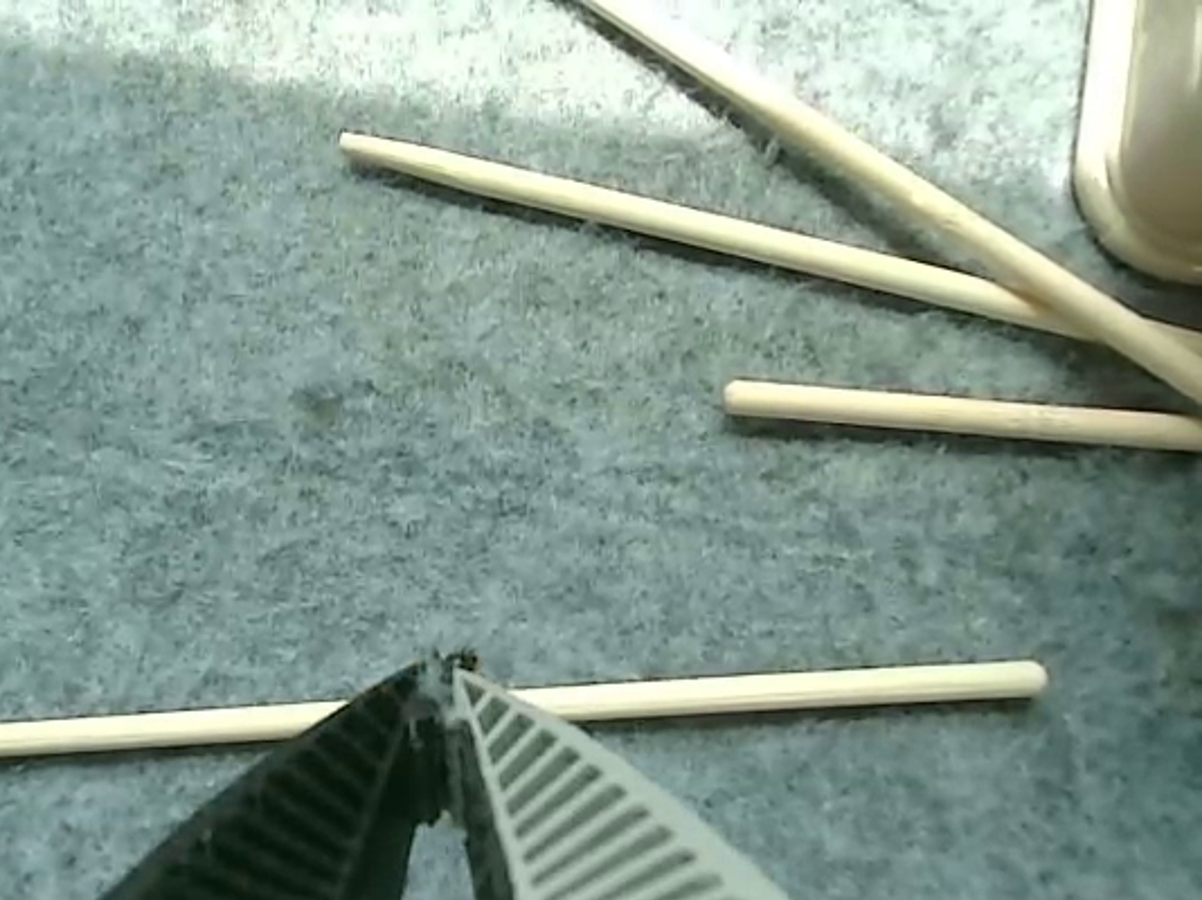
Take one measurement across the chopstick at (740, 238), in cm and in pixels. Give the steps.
Real span ≈ 12.4 cm
Endpoints: (341, 143), (1055, 314)
Span in the image = √((1055 - 341)² + (314 - 143)²) = 734 px
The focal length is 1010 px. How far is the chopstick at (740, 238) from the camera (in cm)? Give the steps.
Distance from the camera = focal length × real span / span in the image = 1010 × 12.4 / 734 = 17.1 cm
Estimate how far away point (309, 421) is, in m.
0.177
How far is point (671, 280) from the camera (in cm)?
17.6
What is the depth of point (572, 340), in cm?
17.6
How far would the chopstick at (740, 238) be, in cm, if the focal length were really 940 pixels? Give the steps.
Distance from the camera = focal length × real span / span in the image = 940 × 12.4 / 734 = 15.9 cm
